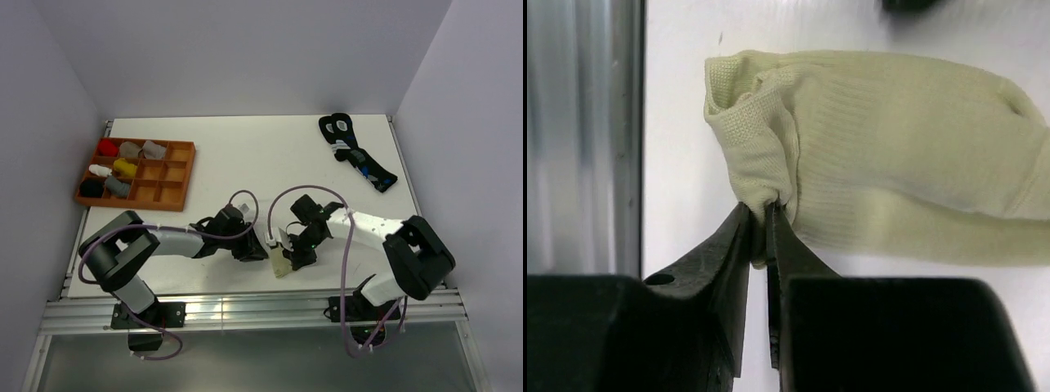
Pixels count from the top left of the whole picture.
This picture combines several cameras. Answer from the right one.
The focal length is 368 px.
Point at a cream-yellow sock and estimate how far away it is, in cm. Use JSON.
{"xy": [887, 168], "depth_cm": 12.8}
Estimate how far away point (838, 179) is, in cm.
13.6
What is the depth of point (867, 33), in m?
0.130
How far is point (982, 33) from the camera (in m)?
0.121
